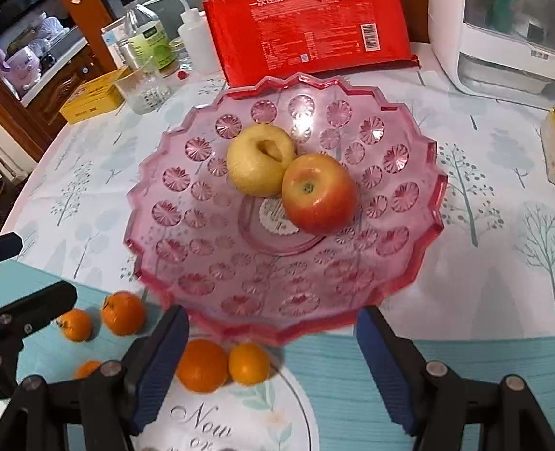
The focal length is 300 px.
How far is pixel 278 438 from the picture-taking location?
191mm

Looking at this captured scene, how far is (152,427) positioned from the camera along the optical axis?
208 millimetres

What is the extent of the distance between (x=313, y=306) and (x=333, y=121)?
20.1cm

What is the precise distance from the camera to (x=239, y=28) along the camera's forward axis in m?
0.336

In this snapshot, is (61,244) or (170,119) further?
(170,119)

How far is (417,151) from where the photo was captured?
0.228m

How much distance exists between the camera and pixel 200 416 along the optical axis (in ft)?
0.688

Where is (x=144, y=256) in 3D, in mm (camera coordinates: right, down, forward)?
(-108, 25, 222)

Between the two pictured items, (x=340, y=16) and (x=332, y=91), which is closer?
(x=332, y=91)

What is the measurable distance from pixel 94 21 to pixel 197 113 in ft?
1.785

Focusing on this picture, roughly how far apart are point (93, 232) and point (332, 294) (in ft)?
1.067

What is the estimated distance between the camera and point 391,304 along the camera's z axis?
22.9cm

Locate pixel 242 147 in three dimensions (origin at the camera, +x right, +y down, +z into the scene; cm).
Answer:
(-3.2, -7.2, 26.5)

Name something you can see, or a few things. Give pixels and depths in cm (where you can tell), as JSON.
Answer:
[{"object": "red apple", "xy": [318, 201], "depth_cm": 23.6}, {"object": "yellow apple-like fruit", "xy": [260, 162], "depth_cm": 25.9}, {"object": "pink glass bowl", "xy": [272, 280]}]

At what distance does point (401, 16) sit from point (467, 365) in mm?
445

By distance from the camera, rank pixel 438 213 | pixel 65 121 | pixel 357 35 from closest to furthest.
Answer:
pixel 438 213 < pixel 357 35 < pixel 65 121

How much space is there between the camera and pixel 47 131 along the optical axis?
1.044 meters

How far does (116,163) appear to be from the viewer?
40.8cm
